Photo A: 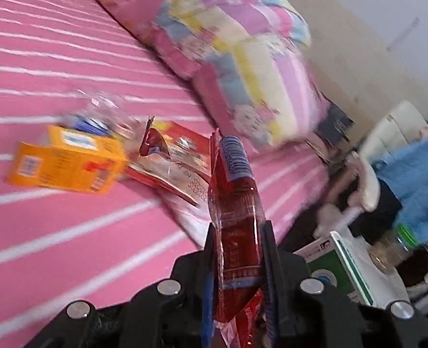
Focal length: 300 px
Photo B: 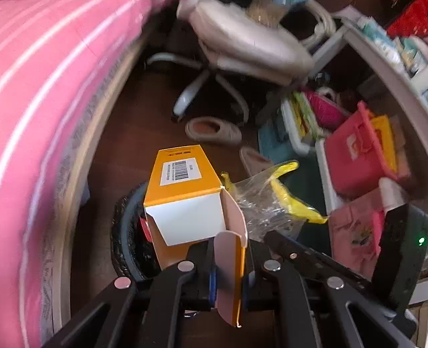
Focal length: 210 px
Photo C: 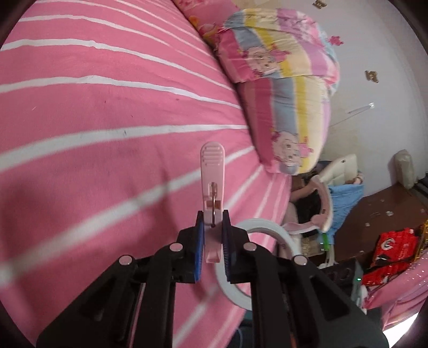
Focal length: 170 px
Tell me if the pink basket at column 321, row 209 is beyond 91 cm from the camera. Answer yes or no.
No.

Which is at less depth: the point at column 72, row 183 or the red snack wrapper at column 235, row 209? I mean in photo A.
red snack wrapper at column 235, row 209

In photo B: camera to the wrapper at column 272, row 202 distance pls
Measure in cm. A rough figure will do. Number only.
20

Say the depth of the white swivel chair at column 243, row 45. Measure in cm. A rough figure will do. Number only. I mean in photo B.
47

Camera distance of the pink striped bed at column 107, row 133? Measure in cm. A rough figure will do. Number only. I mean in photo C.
12

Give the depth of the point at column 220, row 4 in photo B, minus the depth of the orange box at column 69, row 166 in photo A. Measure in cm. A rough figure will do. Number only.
18

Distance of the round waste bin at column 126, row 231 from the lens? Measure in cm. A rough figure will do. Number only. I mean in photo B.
30

